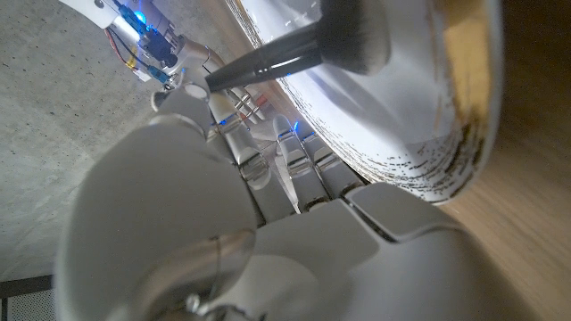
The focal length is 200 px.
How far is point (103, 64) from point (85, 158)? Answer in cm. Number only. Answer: 39.6
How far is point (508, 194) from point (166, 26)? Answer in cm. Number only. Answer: 36.6
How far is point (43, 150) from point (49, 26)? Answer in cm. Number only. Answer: 42.1
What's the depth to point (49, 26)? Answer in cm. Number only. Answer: 53.1
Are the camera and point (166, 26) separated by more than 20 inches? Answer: no
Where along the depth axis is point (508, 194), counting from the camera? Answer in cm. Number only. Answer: 8.6
